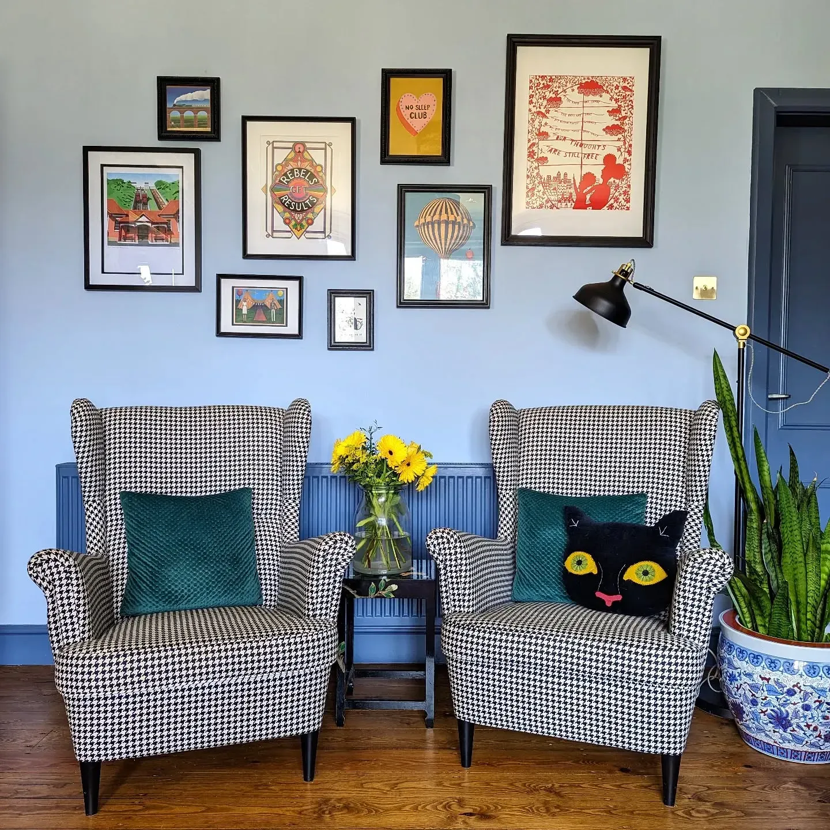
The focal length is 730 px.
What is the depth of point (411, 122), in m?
2.678
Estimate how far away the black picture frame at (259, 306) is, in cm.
272.1
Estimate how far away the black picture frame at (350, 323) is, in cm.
273.0
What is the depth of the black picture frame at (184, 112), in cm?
267.0
